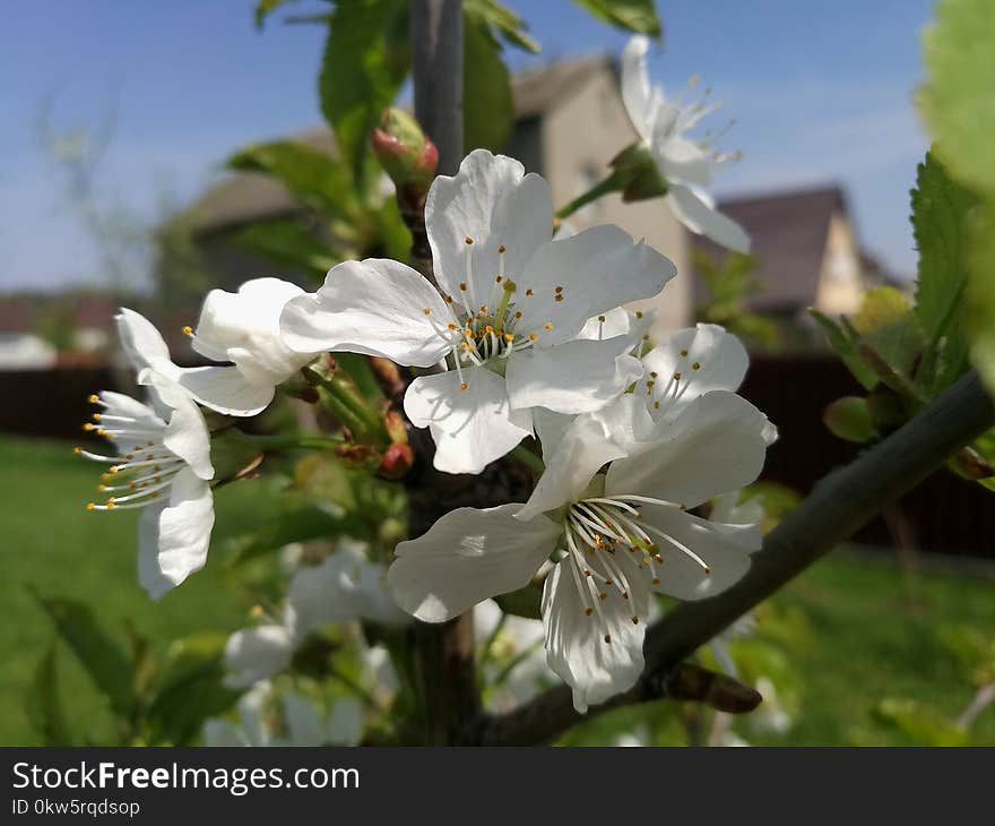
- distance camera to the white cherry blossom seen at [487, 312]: 12.7 centimetres.
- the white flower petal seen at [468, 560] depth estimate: 11.6 centimetres.
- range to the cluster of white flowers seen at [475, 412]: 11.6 centimetres.
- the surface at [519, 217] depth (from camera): 12.2 centimetres.
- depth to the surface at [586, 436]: 10.8 centimetres.
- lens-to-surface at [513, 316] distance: 12.6 centimetres.
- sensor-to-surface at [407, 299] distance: 12.1 centimetres.
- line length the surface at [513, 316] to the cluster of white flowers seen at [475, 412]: 1.4 centimetres.
